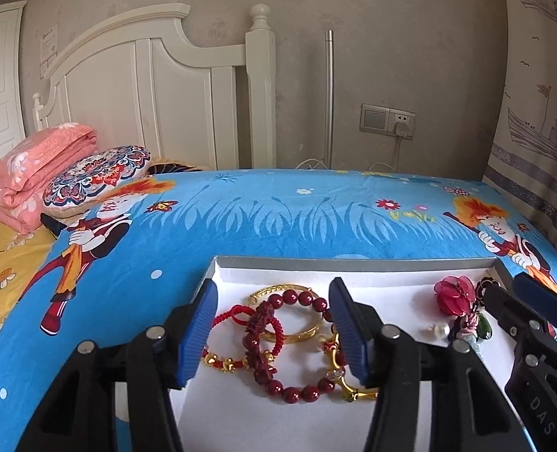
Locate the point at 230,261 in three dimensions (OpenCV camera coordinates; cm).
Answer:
(-4.0, 3.0, 20.6)

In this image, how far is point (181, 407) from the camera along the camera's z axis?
0.394 feet

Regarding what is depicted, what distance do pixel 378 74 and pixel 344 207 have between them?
0.526 m

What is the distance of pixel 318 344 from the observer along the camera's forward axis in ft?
0.539

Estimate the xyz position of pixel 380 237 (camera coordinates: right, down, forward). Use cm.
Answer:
(11.8, 1.3, 27.5)

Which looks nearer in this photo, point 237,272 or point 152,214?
point 237,272

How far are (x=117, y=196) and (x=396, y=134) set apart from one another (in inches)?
29.08

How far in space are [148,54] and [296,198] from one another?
30.97 inches

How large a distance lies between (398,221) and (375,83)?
0.525 meters

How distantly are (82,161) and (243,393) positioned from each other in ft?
2.717

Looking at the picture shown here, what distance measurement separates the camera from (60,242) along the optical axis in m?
0.254

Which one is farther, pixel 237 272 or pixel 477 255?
pixel 477 255

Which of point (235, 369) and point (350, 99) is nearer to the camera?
point (235, 369)

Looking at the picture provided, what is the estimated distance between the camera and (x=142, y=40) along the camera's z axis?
0.606 m

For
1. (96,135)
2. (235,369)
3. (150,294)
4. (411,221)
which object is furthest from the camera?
(96,135)

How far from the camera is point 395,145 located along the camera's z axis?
0.687m

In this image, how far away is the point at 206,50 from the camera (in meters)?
0.606

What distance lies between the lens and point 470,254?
0.243m

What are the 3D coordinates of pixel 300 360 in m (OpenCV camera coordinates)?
(0.016, 0.092, 0.155)

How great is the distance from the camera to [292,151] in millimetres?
779

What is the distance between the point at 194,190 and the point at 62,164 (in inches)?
31.76

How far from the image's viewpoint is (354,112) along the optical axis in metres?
0.669

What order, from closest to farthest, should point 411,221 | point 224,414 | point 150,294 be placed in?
point 224,414
point 150,294
point 411,221
